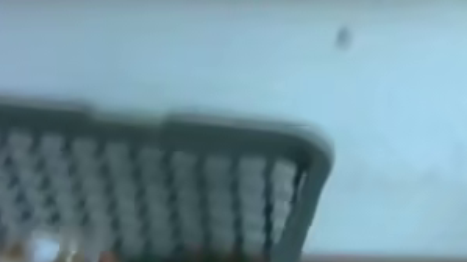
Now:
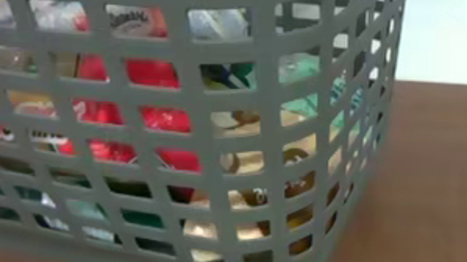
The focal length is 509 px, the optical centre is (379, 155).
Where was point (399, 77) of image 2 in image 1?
[304, 246]
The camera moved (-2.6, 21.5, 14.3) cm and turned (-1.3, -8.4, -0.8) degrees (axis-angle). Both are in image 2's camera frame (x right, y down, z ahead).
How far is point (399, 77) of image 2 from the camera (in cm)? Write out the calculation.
In image 1: (304, 246)
Lens distortion: small
Without the rotation = (304, 246) rotated by (1.3, 8.4, 0.8) degrees = (378, 233)
Disparity in y = 233 - 77 = 156 px
Pixels from centre = 233 - 155 = 78 px
Depth = (focal length · move down - pixels from centre · move ahead) / disparity = (509 · 21.5 - 78 · 14.3) / 156 = (10943.5 - 1115.4) / 156 = 9828.1 / 156 = 63.0 cm
